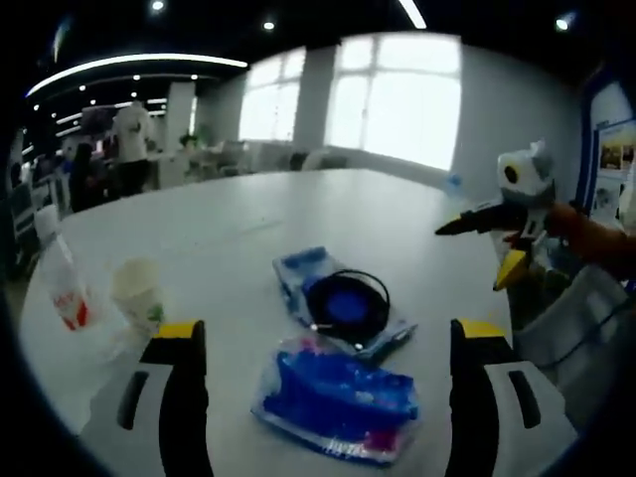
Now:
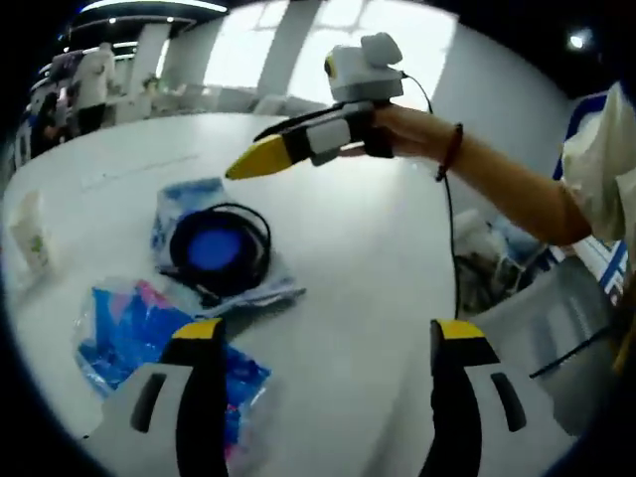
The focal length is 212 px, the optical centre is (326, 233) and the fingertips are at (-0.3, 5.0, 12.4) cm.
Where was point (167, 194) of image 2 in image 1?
[285, 264]
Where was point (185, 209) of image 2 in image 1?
[306, 276]
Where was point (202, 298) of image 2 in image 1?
[353, 343]
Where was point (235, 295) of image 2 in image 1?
[374, 337]
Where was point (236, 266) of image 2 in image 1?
[369, 317]
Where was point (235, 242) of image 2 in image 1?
[362, 300]
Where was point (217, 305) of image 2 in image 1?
[367, 346]
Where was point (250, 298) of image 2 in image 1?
[389, 336]
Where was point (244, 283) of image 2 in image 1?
[377, 328]
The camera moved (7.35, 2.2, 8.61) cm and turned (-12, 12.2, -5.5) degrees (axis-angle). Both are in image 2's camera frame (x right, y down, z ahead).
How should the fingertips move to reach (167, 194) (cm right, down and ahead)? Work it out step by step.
Match in image 1: (285, 264)
Lens distortion: too large to triangulate
Depth by eye ≈ 20.6 cm
Right of the camera ≈ -19.8 cm
Down from the camera ≈ -4.9 cm
Offset = (right, down, depth) - fingertips = (-19.8, -4.9, 20.6) - (-0.3, 5.0, 12.4) = (-19.5, -9.9, 8.2) cm
Between the fingers? no
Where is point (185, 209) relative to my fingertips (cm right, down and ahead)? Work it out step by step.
Match in image 1: (306, 276)
Lens distortion: too large to triangulate
Depth by eye ≈ 21.6 cm
Right of the camera ≈ -17.2 cm
Down from the camera ≈ -3.0 cm
Offset = (right, down, depth) - fingertips = (-17.2, -3.0, 21.6) - (-0.3, 5.0, 12.4) = (-16.9, -8.0, 9.2) cm
Between the fingers? no
